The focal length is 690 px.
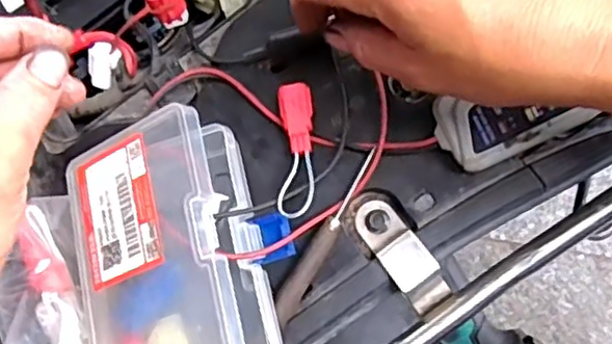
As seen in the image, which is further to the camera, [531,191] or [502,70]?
[531,191]

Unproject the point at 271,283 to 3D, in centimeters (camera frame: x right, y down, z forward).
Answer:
(-1.9, 6.1, 37.6)

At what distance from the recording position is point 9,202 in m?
0.270

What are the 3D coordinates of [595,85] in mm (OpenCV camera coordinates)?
(109, -33, 259)

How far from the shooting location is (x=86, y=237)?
1.194 ft

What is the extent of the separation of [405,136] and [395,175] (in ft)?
0.090

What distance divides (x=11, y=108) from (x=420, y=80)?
16.9 cm

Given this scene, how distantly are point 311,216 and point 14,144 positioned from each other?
0.532 feet

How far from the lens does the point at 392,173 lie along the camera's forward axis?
38.2cm

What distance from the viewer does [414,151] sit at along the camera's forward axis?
0.380 meters

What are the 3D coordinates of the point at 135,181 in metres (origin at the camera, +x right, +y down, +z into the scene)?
(-0.087, 0.005, 0.350)

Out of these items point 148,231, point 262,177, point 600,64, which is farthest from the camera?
point 262,177

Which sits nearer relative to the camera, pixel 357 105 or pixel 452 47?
pixel 452 47

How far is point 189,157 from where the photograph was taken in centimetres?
33.5

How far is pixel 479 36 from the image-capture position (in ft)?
0.868

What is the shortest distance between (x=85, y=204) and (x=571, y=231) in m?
0.264

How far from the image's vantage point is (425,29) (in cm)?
27.2

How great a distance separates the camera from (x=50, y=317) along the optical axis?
359 millimetres

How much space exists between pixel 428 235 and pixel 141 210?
0.152 meters

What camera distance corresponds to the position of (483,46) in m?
0.266

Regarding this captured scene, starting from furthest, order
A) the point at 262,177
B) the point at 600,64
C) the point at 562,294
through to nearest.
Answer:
the point at 562,294 > the point at 262,177 > the point at 600,64

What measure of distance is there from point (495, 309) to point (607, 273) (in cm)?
11.7
